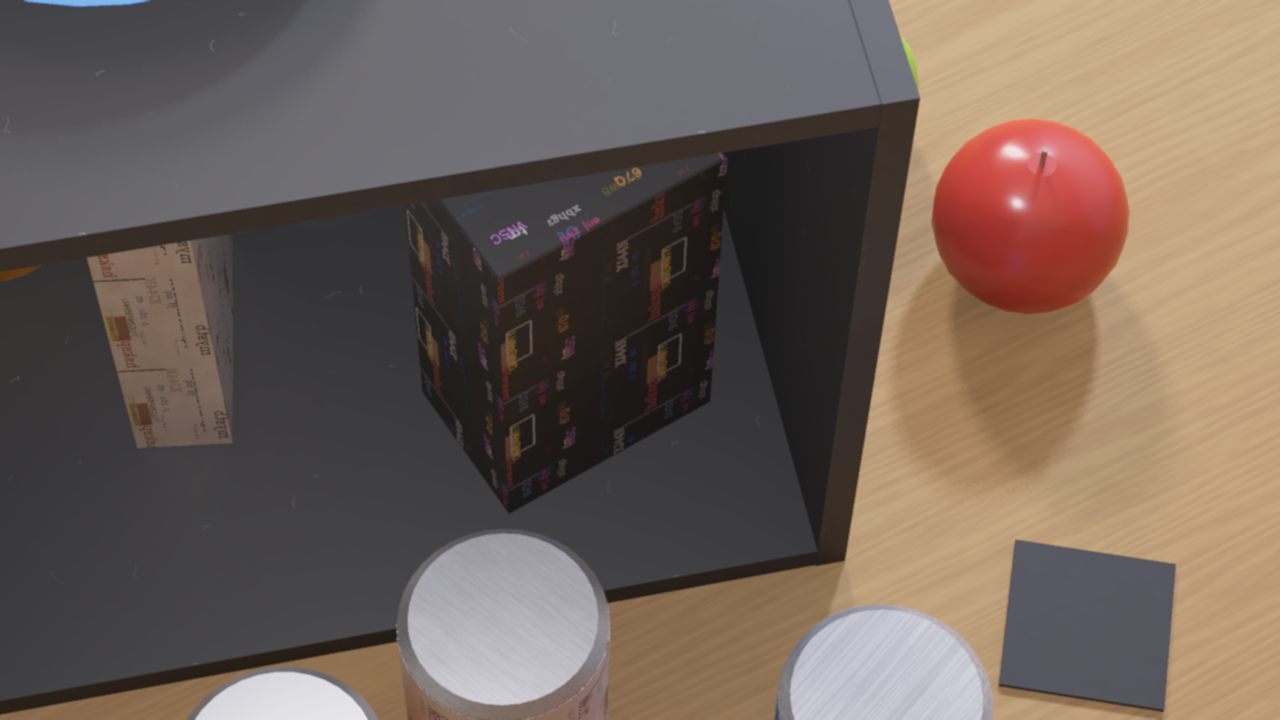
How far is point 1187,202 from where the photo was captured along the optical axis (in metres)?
1.25

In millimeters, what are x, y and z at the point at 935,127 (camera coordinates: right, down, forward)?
(127, -100, 1266)

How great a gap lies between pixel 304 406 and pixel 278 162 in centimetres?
30.7

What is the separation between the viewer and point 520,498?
114.5 centimetres

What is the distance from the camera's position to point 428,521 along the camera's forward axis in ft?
3.77

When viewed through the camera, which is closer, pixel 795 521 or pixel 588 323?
pixel 588 323

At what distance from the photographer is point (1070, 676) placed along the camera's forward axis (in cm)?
112.9

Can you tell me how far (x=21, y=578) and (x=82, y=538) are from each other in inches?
1.10

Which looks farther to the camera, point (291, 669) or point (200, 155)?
point (291, 669)

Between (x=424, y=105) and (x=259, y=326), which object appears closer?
(x=424, y=105)

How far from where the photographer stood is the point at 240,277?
1206 millimetres

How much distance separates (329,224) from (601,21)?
1.104ft

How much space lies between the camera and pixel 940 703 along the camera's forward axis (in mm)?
1004

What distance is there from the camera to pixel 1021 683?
3.698ft

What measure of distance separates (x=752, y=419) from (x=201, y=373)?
22.0 cm

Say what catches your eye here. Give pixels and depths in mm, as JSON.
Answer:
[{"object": "tile", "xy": [1088, 625], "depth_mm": 1140}]

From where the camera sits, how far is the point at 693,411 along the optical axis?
1.18 meters

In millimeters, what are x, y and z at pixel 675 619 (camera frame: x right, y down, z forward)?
(14, 101, 1142)
